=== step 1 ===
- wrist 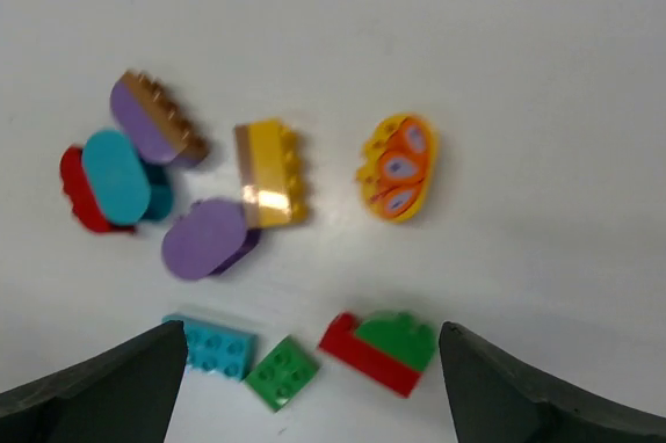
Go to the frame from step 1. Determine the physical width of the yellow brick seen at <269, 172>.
3.0 centimetres.

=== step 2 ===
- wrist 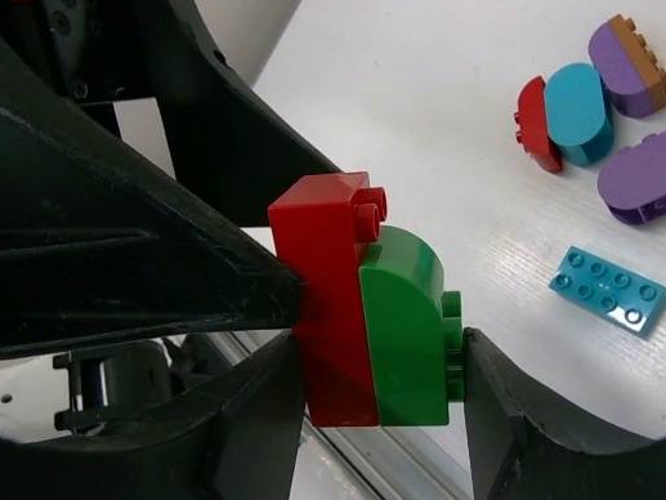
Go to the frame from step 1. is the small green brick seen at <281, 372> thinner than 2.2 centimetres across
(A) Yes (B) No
B

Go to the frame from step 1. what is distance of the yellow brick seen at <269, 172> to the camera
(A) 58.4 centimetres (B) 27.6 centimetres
B

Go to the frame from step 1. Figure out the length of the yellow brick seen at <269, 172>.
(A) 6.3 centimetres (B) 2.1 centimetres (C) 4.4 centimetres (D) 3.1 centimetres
A

